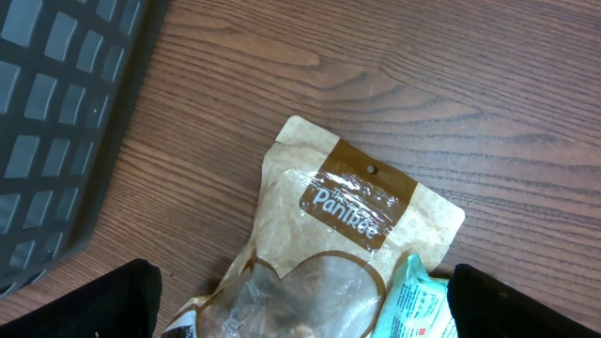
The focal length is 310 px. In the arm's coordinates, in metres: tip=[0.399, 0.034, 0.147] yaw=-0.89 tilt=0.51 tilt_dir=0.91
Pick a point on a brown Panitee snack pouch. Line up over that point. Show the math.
Brown Panitee snack pouch: pixel (349, 216)
Where the gripper would land: (322, 223)
Offset right in the image ≈ 0.019 m
Offset up in the image ≈ 0.005 m
Image right, in the arm's axes = (cos(yaw), sin(yaw)) = (cos(-0.89), sin(-0.89)) = (0.629, -0.777)
Image up, in the arm's axes = (-sin(yaw), cos(yaw)) = (0.777, 0.629)
Move = offset right × image right + offset up × image up = 0.019 × (0.629, -0.777) + 0.005 × (0.777, 0.629) = (0.016, -0.012) m
New position = tip + move = (0.399, 0.034) + (0.016, -0.012) = (0.415, 0.022) m
Distance to move = √(0.016² + (-0.012)²) = 0.02000 m
Lined up before moving (within 0.02 m)? 0.02000 ≥ 0.02, so no
